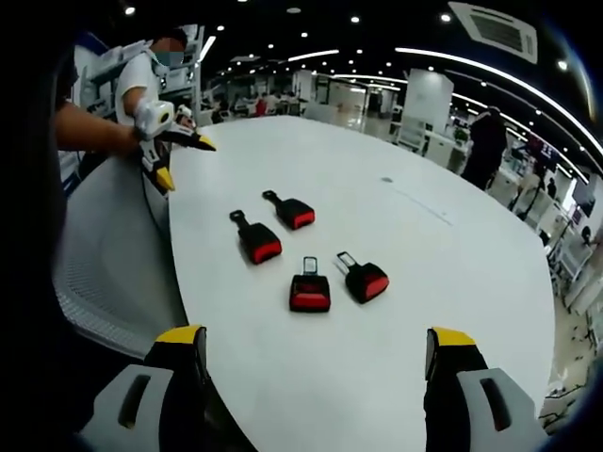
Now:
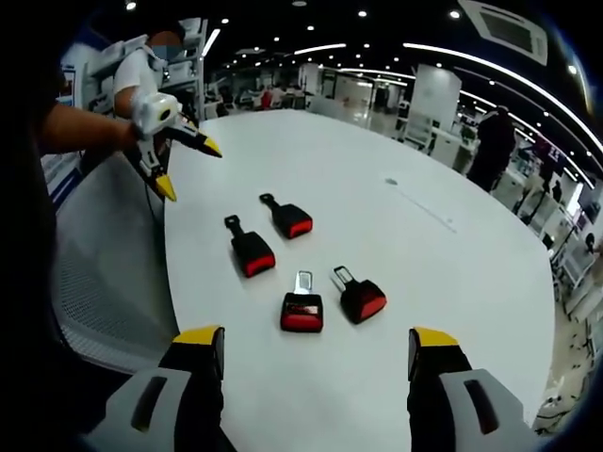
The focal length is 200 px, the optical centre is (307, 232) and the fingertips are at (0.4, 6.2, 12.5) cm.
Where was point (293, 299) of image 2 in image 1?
[301, 280]
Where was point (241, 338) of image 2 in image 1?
[251, 318]
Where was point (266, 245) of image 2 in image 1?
[272, 233]
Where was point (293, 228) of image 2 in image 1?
[297, 219]
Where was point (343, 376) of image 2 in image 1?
[352, 352]
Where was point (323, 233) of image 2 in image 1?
[325, 224]
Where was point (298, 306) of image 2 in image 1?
[306, 286]
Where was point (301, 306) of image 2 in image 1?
[309, 286]
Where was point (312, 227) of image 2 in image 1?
[314, 218]
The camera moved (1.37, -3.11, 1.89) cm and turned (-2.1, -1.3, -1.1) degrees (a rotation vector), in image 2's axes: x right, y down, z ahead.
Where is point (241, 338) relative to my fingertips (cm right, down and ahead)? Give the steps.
Match in image 1: (251, 318)
Lens distortion: too large to triangulate
Estimated depth: about 21.4 cm
Right of the camera: about -8.1 cm
Down from the camera: about 13.1 cm
Offset = (right, down, depth) - fingertips = (-8.1, 13.1, 21.4) - (0.4, 6.2, 12.5) = (-8.5, 6.9, 8.9) cm
Between the fingers? no
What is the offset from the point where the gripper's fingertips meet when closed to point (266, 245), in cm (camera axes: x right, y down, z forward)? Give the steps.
Match in image 1: (272, 233)
Lens distortion: small
With the camera's turn undone = (272, 233) rotated by (2.1, 1.3, 1.1) degrees = (277, 225)
Shift in y = 225 - 245 = -20 px
Pixels from centre = 225 - 232 = -7 px
Depth = (focal length * move down - pixels from centre * move ahead) / shift = (200 * (-3.11) - (-7) * 1.89) / (-20) = (-622 - (-13.23)) / (-20) = -608.77 / (-20) = 30.4 cm
Right of the camera = (x - centre x) * depth / focal length = (266 - 307) * 30.4 / 200 = -6.2 cm
Down from the camera = (y - centre y) * depth / focal length = (245 - 232) * 30.4 / 200 = 2.0 cm
Offset = (right, down, depth) - fingertips = (-6.2, 2.0, 30.4) - (0.4, 6.2, 12.5) = (-6.6, -4.2, 17.9) cm
Between the fingers? no
